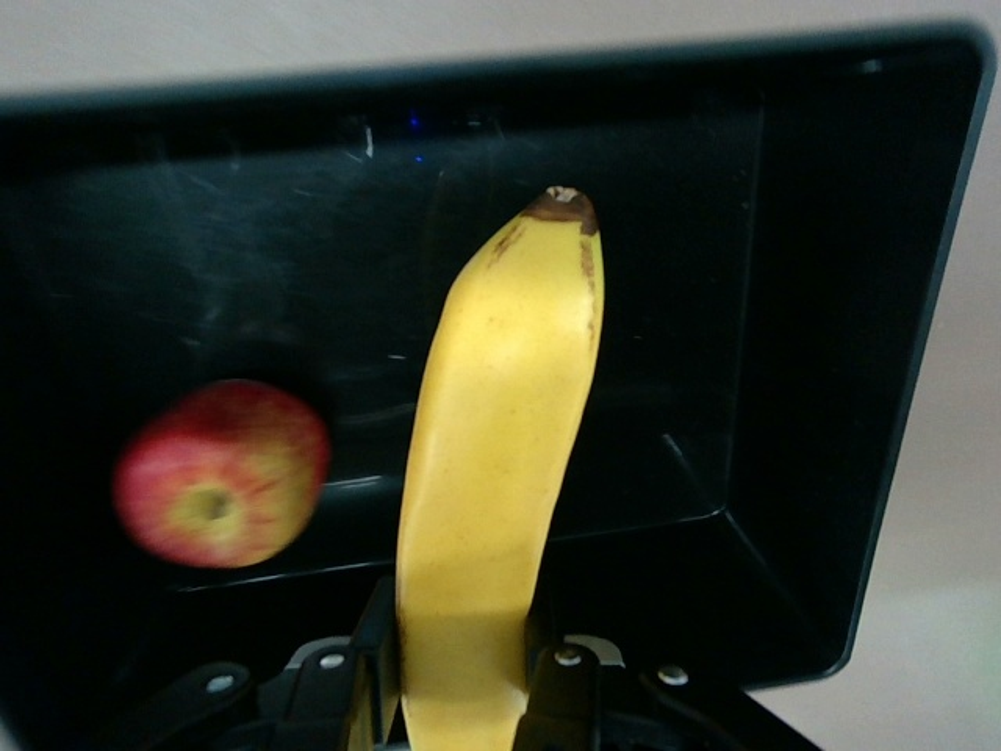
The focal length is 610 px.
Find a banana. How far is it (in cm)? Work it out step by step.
Position in the image: (496, 499)
Opposite edges: (409, 453), (561, 484)
Span in the image = √((561 − 409)² + (484 − 453)²) = 155 px
Actual span ≈ 3.3 cm
Distance from the camera = focal length × actual span / span in the image = 610 × 3.3 / 155 = 13.0 cm
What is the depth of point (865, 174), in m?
0.208
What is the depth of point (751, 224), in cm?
26.9
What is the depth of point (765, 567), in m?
0.310
